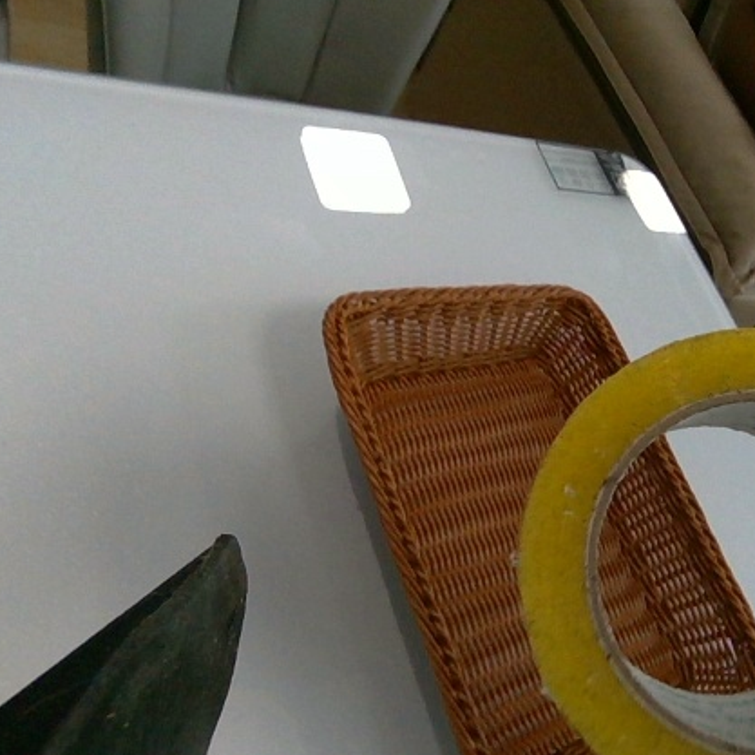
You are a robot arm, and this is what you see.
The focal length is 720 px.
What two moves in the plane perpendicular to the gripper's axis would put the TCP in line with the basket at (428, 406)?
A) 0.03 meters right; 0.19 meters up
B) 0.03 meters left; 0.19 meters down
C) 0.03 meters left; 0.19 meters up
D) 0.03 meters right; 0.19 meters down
B
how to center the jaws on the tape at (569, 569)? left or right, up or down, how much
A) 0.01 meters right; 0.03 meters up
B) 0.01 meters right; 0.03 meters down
B
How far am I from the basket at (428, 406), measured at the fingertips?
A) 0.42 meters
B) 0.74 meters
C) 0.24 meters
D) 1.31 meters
A
